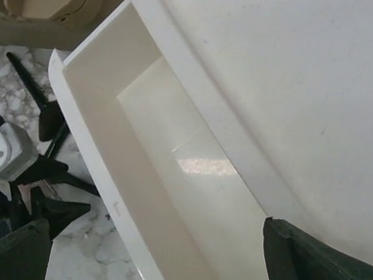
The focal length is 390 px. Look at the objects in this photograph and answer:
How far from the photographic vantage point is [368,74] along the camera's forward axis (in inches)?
7.13

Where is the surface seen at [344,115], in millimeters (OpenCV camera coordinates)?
(73, -11, 182)

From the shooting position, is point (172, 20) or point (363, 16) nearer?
point (363, 16)

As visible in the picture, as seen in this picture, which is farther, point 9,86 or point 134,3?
point 9,86

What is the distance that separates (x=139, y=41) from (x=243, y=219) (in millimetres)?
154

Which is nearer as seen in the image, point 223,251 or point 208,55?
point 208,55

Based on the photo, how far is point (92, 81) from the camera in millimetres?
308

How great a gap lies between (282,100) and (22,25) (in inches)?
12.69

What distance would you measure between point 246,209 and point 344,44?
0.421 feet

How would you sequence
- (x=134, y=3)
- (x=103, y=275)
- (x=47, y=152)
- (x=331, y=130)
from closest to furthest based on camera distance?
(x=331, y=130) < (x=134, y=3) < (x=103, y=275) < (x=47, y=152)

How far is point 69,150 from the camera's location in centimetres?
56.1

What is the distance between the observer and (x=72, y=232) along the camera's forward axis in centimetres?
52.8

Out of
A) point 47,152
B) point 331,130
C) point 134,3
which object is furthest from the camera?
point 47,152

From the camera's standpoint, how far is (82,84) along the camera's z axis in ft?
0.981

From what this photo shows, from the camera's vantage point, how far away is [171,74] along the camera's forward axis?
320 mm

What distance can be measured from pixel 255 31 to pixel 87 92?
14.6 cm

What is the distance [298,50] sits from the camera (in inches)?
7.78

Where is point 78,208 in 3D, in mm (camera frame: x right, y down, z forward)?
(-136, 87, 472)

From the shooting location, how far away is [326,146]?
0.182 m

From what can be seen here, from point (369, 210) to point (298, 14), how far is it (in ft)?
0.338

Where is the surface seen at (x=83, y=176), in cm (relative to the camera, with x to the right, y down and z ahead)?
(-14.6, 5.3, 54.0)

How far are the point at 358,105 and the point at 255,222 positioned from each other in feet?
0.380

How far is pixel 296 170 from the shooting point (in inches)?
7.31
